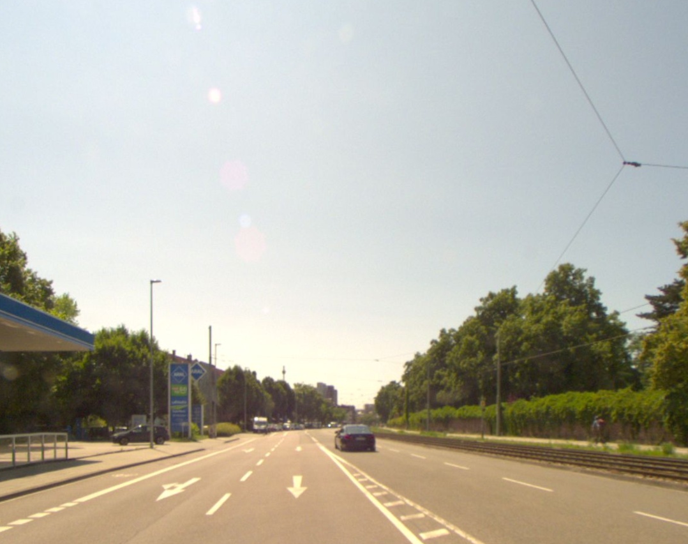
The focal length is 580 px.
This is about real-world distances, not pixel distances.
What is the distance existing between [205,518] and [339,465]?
11429 mm

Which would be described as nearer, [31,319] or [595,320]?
[31,319]

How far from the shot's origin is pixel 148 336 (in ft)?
189

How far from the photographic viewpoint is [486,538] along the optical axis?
24.9 ft

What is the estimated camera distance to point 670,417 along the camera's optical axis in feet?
106

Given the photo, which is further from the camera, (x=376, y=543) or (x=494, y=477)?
(x=494, y=477)

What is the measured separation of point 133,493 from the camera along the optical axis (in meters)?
13.1

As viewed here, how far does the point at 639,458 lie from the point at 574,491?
13.9 m

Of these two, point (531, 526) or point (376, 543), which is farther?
point (531, 526)

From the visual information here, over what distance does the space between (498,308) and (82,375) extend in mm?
46650

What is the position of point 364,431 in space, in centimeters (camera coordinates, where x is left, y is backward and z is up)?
(-102, -2903, -814)

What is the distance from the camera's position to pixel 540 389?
57753mm

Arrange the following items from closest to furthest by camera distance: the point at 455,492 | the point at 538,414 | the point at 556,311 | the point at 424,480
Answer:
the point at 455,492, the point at 424,480, the point at 538,414, the point at 556,311

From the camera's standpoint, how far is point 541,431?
48358mm

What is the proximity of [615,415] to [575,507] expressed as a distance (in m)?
30.5

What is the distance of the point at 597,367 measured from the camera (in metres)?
56.6

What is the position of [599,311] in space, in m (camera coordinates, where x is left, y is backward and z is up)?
(-26.57, -64.33, -4.72)

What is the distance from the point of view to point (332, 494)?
12.6 metres

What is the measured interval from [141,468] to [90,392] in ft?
114

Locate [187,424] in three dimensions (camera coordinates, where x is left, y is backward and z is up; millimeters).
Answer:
(14045, -49660, -13378)

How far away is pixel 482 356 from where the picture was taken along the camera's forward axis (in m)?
68.0

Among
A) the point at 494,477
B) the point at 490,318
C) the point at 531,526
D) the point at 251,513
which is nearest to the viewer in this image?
the point at 531,526

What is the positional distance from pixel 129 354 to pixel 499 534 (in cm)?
5185
